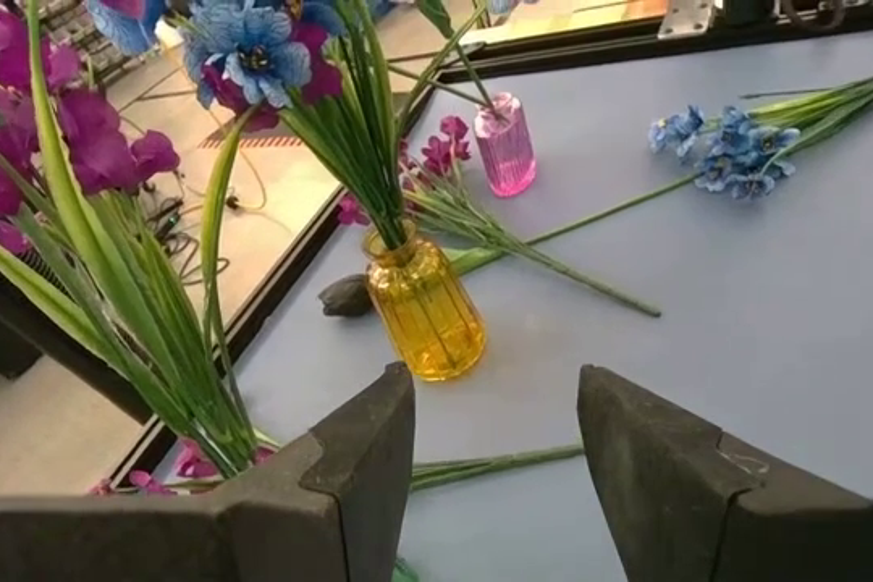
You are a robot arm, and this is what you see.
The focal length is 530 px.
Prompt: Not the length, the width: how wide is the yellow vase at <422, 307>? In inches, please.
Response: 2

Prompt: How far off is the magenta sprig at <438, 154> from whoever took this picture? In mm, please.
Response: 532

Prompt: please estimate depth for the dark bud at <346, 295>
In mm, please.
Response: 437

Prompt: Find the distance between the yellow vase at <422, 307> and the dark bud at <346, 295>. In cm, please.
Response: 13

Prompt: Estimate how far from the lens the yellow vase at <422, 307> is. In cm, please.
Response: 33

